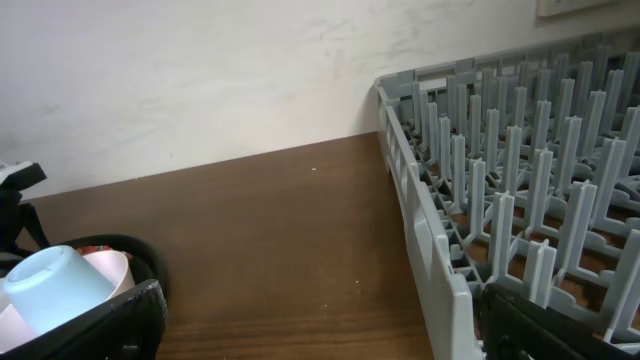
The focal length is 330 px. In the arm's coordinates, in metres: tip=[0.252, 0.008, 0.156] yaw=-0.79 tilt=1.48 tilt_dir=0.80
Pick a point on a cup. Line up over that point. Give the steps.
Cup: at (55, 290)
Where the gripper would land: below the picture
Error right in the picture ≈ -0.264 m
Error up in the picture ≈ 0.135 m
Picture right, in the arm's axes = (cos(yaw), sin(yaw)) = (cos(-0.79), sin(-0.79)) = (0.704, -0.710)
Picture up, in the arm's axes = (-sin(yaw), cos(yaw)) = (0.710, 0.704)
Move = error right × picture right + error up × picture up = -0.264 × (0.704, -0.710) + 0.135 × (0.710, 0.704) = (-0.090, 0.282) m
Target = tip + move = (0.252, 0.008) + (-0.090, 0.282) = (0.162, 0.290) m
Length of the move = √((-0.090)² + 0.282²) = 0.296 m
Lined up before moving (within 0.02 m)? 0.296 ≥ 0.02, so no
